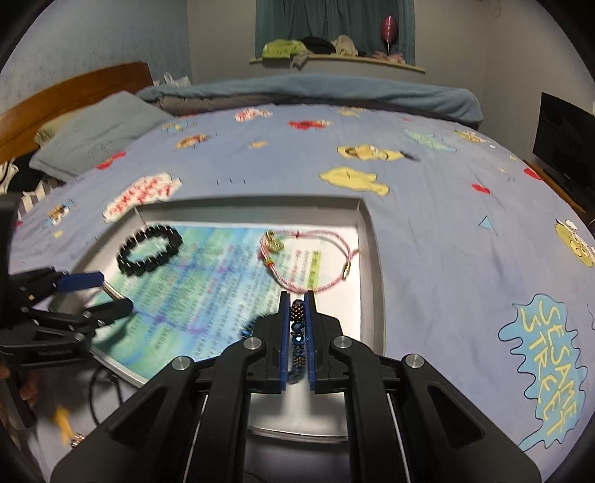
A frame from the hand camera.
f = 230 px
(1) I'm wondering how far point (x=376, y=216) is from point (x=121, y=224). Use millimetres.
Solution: ~318 mm.
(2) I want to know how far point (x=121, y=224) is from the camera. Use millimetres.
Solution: ~238 mm.
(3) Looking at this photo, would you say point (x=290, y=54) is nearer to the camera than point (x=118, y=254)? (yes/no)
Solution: No.
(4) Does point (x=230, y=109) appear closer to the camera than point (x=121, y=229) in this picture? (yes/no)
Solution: No.
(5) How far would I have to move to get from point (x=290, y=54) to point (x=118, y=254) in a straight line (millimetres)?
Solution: ~2110 mm.
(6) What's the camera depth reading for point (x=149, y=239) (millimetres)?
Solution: ~242 mm.
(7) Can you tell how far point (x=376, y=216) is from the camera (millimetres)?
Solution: ~240 mm.
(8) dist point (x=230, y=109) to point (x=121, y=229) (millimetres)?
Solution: ~918 mm.
